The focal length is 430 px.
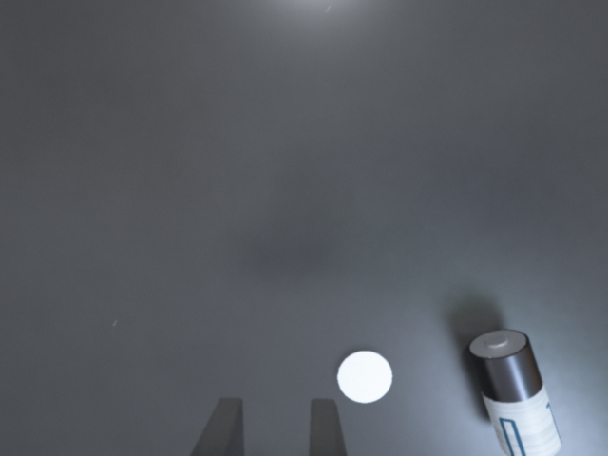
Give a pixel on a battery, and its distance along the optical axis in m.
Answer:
(514, 393), 0.180 m

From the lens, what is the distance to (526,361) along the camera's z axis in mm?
179

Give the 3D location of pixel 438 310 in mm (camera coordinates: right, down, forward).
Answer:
(63, 39, 202)

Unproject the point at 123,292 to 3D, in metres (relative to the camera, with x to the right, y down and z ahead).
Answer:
(-0.085, 0.030, 0.203)

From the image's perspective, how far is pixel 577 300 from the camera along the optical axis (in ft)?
0.659

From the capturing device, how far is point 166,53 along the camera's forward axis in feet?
0.618

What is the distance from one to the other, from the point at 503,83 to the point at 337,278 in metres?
0.113

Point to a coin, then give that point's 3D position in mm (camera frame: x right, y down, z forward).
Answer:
(364, 376), at (29, 71, 205)

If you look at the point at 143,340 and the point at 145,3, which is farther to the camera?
the point at 143,340

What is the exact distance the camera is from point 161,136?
19.3cm

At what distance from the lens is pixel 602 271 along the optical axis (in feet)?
0.652

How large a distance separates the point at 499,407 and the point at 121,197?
0.191m

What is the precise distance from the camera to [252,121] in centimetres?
19.2

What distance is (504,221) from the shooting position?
19.6 cm

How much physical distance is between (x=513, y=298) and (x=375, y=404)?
3.24 inches

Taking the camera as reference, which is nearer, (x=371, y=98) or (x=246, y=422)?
(x=371, y=98)

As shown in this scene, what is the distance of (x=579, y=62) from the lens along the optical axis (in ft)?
0.613

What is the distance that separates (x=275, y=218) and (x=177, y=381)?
93 mm
